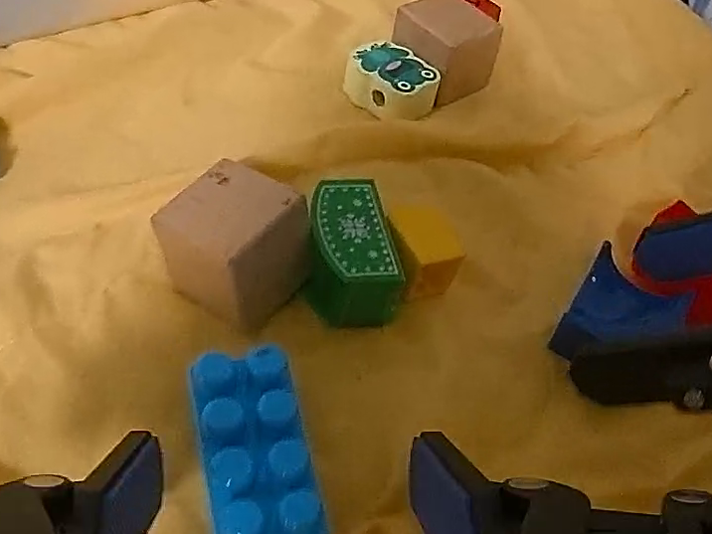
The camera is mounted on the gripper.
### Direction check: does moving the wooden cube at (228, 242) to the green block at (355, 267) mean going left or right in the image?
Right.

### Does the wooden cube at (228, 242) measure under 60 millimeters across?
Yep.

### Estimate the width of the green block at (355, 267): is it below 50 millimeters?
Yep.

